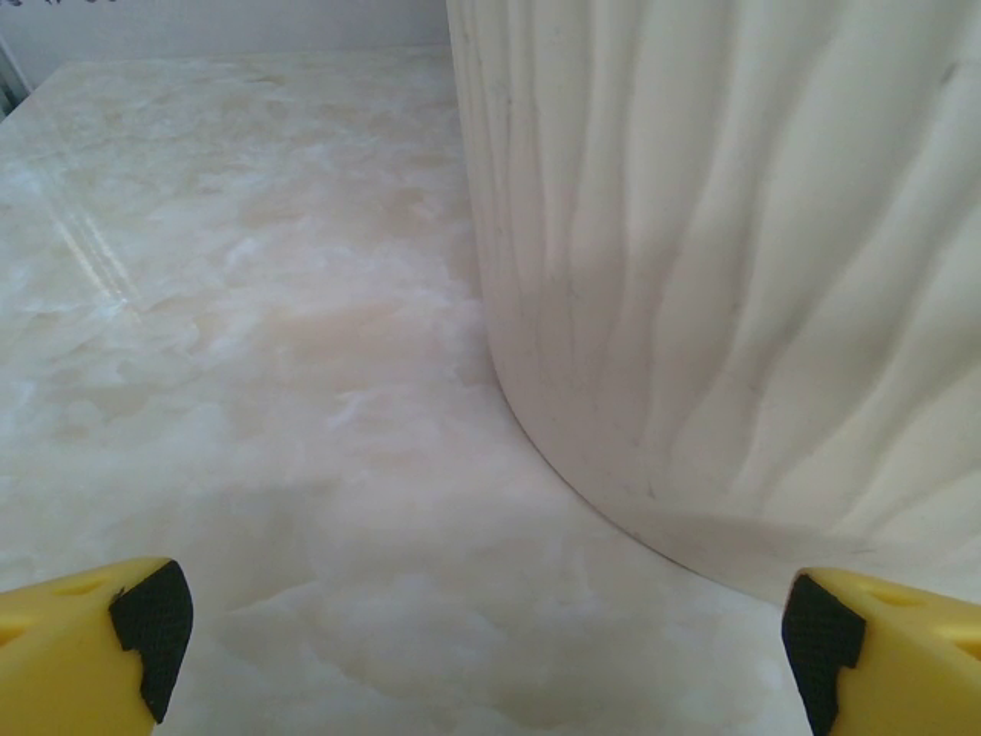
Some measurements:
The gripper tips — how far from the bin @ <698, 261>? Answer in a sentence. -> It's 6.0cm.
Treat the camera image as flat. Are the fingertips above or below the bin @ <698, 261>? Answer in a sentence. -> The fingertips appear below the bin @ <698, 261> in the camera image.
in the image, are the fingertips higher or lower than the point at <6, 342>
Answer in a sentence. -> The fingertips are lower in the image.
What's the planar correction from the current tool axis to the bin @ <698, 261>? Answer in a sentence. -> It's 3.1cm to the right and 4.8cm up in the gripper's frame.
